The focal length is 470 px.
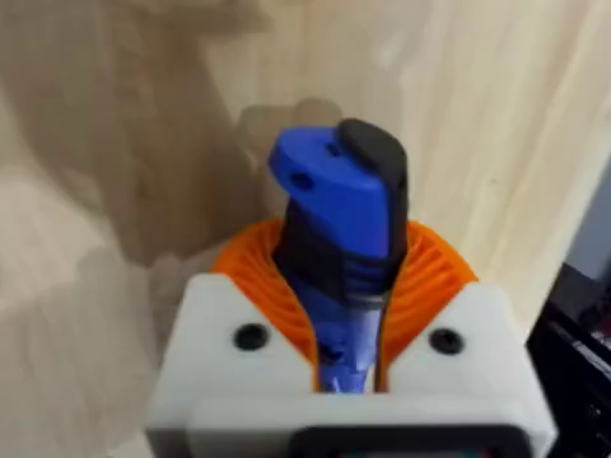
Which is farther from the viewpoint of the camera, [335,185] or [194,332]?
[335,185]

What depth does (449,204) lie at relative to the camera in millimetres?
255

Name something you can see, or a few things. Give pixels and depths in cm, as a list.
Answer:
- blue screwdriver [336,216]: 15.4 cm

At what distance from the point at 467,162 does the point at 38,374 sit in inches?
8.61

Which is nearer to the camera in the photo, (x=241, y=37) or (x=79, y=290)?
(x=241, y=37)

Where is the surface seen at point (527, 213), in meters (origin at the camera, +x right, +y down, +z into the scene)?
(0.148, -0.011, 0.300)

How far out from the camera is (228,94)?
16.4 centimetres

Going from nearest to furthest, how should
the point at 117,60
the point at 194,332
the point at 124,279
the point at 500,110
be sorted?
the point at 194,332
the point at 117,60
the point at 124,279
the point at 500,110

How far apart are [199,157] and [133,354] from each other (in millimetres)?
95

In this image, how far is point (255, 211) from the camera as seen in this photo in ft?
0.644

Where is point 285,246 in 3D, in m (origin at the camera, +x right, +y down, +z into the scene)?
(-0.007, 0.006, 0.171)

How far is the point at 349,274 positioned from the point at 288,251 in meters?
0.024

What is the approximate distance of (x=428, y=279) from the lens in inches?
5.75

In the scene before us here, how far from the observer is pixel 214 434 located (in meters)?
0.098

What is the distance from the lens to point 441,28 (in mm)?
190

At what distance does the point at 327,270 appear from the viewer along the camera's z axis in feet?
0.541

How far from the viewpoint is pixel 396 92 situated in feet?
0.646

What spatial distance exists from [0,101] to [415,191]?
17.4cm
